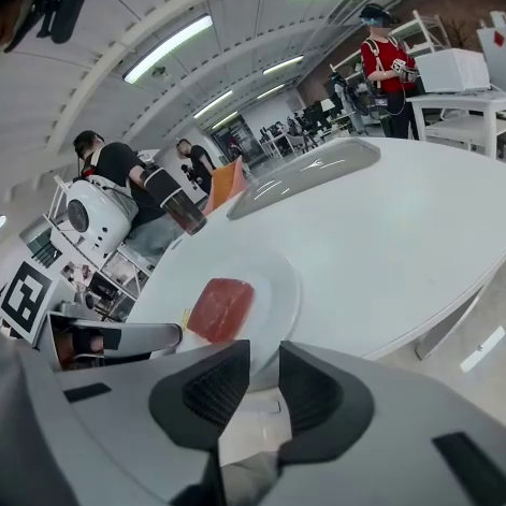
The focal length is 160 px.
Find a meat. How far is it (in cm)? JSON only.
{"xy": [219, 308], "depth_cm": 14.0}
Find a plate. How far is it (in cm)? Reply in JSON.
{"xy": [277, 289], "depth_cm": 15.3}
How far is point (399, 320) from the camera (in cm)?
8.5
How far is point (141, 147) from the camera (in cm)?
322.7
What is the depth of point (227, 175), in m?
1.55
